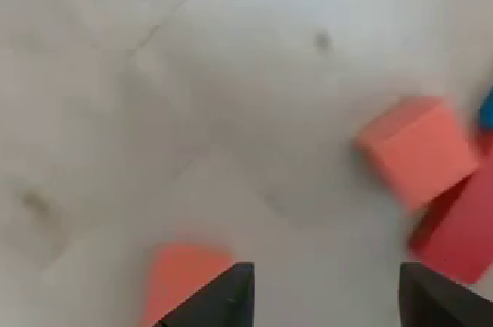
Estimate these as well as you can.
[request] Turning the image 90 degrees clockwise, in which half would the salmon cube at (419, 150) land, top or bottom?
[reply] bottom
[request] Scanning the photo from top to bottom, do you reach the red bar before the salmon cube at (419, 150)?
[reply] no
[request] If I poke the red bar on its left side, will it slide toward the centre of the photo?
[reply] no
